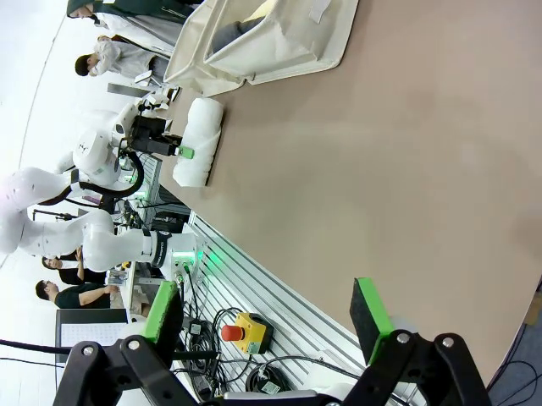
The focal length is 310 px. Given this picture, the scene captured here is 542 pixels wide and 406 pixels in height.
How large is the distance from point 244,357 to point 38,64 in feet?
18.846

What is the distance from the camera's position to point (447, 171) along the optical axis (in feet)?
0.855

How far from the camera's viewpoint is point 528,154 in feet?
0.634

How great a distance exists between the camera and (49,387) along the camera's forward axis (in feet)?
7.044

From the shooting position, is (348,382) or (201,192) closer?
(348,382)

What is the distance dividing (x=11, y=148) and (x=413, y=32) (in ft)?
18.272

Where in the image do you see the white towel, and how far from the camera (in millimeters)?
(196,144), 677 millimeters

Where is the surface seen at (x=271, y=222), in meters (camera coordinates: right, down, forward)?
(-0.001, 0.020, 0.481)

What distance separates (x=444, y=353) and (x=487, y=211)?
0.197 metres

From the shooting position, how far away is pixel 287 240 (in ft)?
1.448

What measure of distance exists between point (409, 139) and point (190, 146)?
51.0cm

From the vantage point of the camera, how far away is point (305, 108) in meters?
0.458

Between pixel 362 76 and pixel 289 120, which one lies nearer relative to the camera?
pixel 362 76

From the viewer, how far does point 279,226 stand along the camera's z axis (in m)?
0.462

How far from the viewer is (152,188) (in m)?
1.951

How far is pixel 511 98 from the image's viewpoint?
0.682 ft

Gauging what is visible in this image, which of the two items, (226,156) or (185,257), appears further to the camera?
(185,257)

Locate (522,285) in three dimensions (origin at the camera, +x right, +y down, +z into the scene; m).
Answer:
(0.203, 0.062, 0.183)
